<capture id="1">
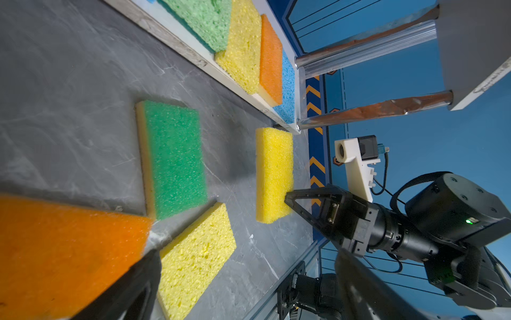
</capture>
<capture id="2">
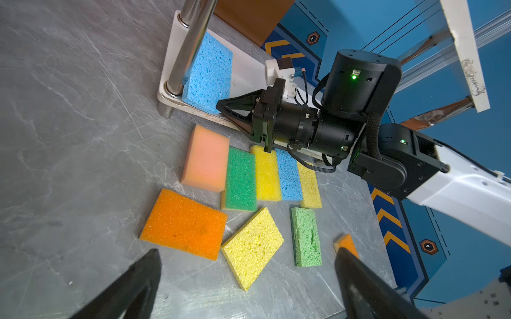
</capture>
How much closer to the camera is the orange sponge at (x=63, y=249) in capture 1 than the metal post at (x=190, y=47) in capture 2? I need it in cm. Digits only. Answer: 9.5
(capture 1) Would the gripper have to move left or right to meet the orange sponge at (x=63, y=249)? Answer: left
